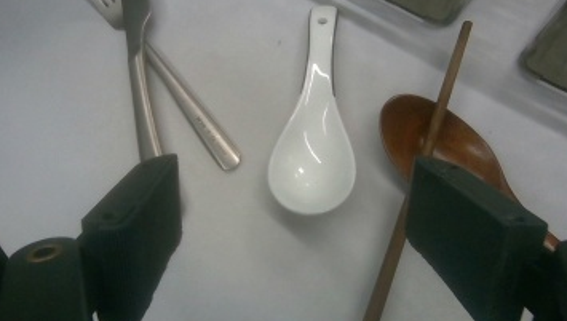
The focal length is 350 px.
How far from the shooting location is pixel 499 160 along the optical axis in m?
0.180

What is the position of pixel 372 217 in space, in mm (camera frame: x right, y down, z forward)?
(44, 29, 177)

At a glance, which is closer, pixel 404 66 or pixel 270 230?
pixel 270 230

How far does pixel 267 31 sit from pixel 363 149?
0.098m

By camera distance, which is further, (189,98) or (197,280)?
(189,98)

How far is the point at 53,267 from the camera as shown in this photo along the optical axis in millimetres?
58

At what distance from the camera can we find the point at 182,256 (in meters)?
0.180

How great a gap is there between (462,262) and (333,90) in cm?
12.5

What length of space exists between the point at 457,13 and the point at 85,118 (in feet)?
0.767

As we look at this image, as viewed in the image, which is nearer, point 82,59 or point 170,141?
point 170,141

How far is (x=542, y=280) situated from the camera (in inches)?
2.58

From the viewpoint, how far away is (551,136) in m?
0.181

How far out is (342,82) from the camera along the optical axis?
7.96 inches

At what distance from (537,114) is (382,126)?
0.082 meters

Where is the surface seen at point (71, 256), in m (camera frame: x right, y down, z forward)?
(-0.039, 0.017, 0.061)

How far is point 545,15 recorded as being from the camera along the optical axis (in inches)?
7.96

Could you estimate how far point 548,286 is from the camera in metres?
0.064
